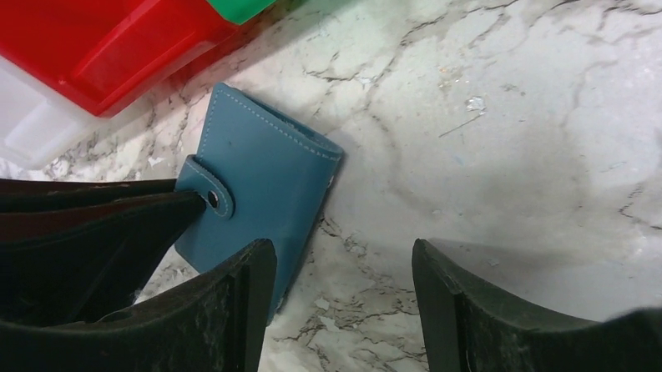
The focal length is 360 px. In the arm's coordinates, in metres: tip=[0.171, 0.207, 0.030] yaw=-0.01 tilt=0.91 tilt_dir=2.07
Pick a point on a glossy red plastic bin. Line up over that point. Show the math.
Glossy red plastic bin: pixel (98, 47)
Where the gripper would land: (366, 239)
Offset right in the picture ≈ -0.120 m
Offset up in the picture ≈ 0.092 m
Picture right, in the arm's axes = (cos(yaw), sin(yaw)) = (cos(-0.01), sin(-0.01)) = (1.000, -0.010)
Picture up, in the arm's axes = (-sin(yaw), cos(yaw)) = (0.010, 1.000)
Move = offset right × picture right + offset up × picture up = -0.120 × (1.000, -0.010) + 0.092 × (0.010, 1.000) = (-0.119, 0.093) m
Target = tip + move = (0.171, 0.207) + (-0.119, 0.093) = (0.052, 0.300) m
Distance to move = √((-0.119)² + 0.093²) = 0.151 m
Already lined up (within 0.02 m)? 0.151 ≥ 0.02, so no
